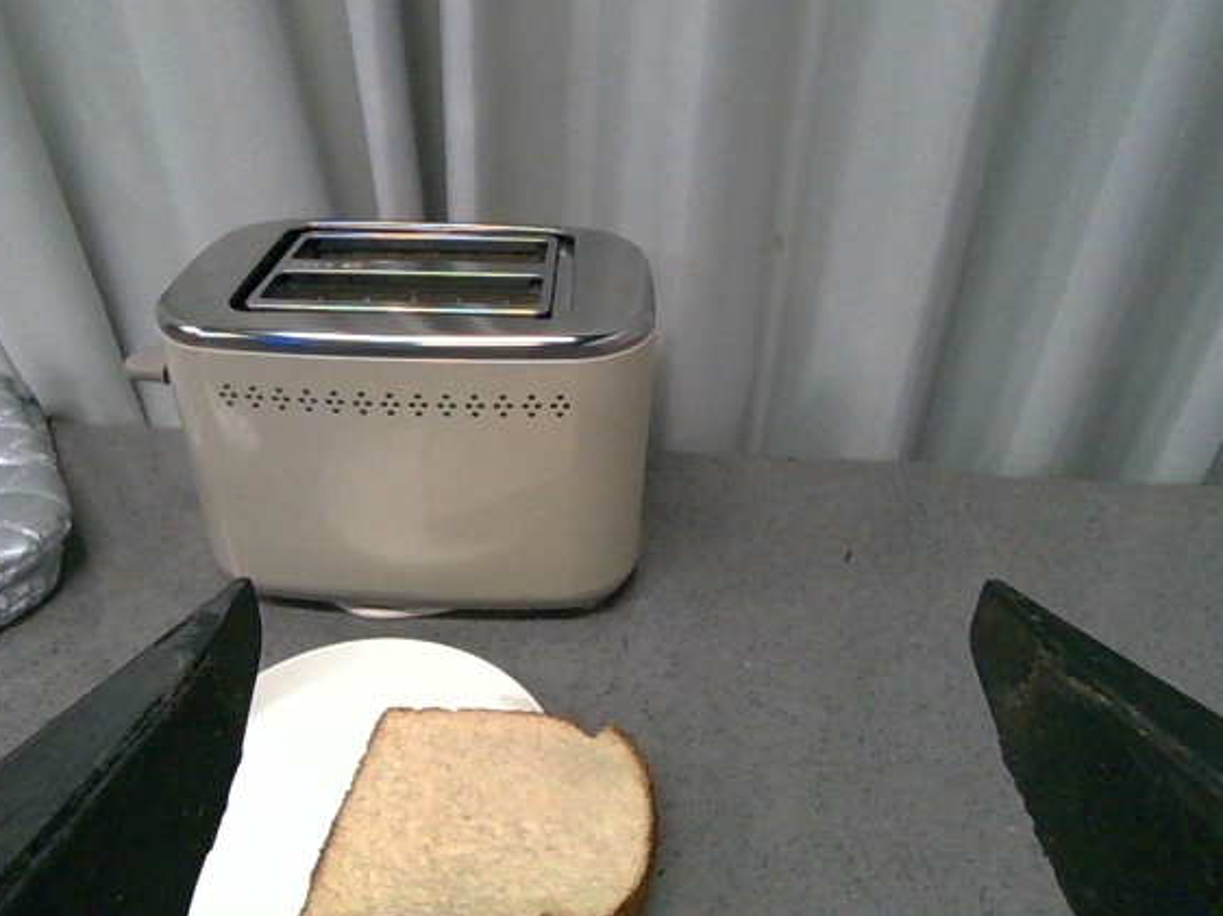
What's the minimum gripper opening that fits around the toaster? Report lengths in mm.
237mm
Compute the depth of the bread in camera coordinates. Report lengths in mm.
364mm
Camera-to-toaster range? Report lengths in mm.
409mm
